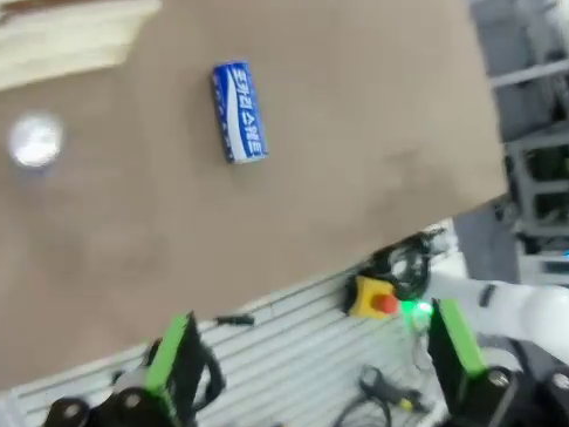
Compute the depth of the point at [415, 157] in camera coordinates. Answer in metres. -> 0.766 m
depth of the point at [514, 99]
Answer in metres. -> 2.900 m
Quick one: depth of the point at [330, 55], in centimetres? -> 67.4 cm
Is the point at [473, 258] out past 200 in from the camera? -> nope
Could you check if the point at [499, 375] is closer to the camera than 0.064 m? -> nope
